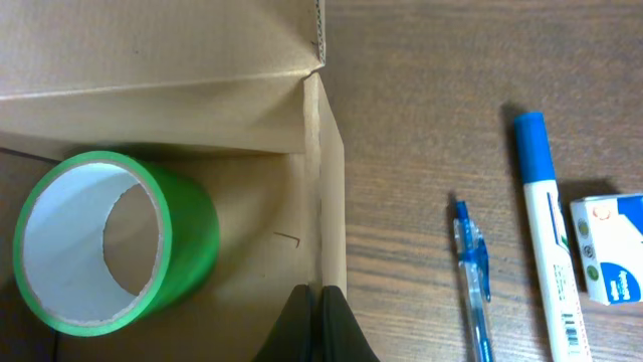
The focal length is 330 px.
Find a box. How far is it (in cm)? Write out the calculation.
Location: (608, 215)
Opposite edges: (606, 196), (606, 304)
Size in the image = 304 - 196 = 108 px
Actual size ≈ 5.3 cm
Depth = focal length * actual size / size in the image = 330 * 5.3 / 108 = 16.2 cm
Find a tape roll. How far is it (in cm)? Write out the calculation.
Location: (76, 298)
Opposite edges: (73, 157), (147, 313)
Size in the image = sqrt((147 - 73)^2 + (313 - 157)^2) = 173 px
Actual size ≈ 8.6 cm
Depth = focal length * actual size / size in the image = 330 * 8.6 / 173 = 16.4 cm
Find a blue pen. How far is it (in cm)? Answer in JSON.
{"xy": [469, 239], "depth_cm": 17.8}
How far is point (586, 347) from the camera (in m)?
0.16
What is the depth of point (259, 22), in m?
0.10
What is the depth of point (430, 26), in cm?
20.7
